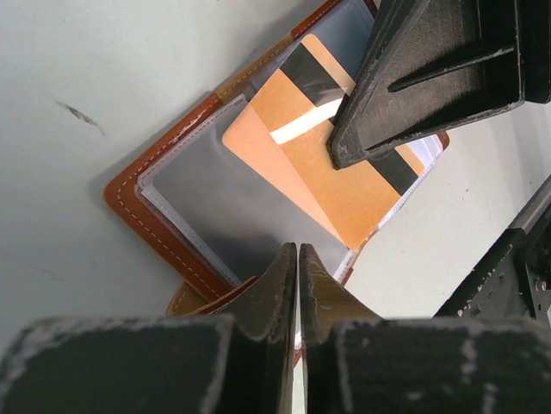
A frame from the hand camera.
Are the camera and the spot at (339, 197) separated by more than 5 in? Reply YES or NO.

YES.

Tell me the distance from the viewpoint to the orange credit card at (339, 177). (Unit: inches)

6.4

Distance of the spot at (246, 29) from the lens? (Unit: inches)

6.1

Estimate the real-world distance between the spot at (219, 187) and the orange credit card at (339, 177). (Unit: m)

0.055

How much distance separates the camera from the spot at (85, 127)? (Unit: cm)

11.9

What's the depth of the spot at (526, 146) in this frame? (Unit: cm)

33.7

